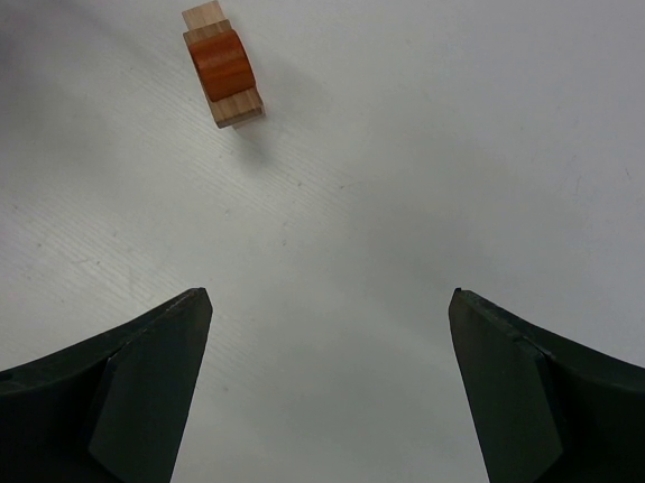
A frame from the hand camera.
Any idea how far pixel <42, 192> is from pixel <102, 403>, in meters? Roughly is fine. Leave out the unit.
0.34
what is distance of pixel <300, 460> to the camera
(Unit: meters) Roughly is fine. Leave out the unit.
0.37
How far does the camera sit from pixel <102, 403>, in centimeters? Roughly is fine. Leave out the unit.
8
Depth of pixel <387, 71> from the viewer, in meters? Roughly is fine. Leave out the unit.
0.38
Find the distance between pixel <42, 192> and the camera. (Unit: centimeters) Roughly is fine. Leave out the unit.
36
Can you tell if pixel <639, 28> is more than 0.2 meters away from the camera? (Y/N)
Y.
